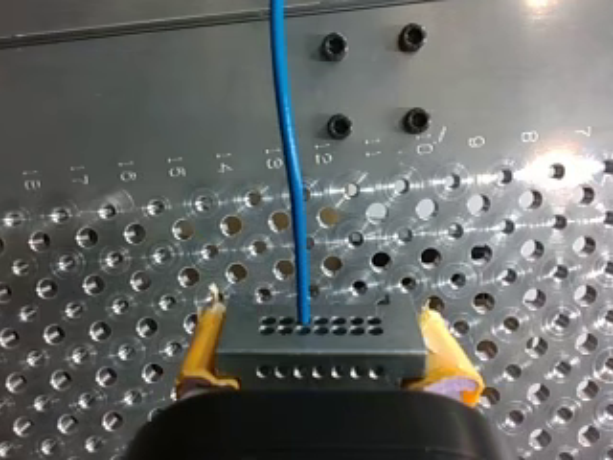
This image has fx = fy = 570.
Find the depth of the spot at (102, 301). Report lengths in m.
0.243 m
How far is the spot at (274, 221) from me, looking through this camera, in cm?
23.5 cm
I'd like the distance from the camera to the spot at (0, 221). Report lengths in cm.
24.1 cm
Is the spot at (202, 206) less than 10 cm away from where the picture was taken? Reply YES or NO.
NO
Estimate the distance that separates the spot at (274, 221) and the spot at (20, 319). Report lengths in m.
0.116 m
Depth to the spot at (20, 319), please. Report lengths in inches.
9.7 in
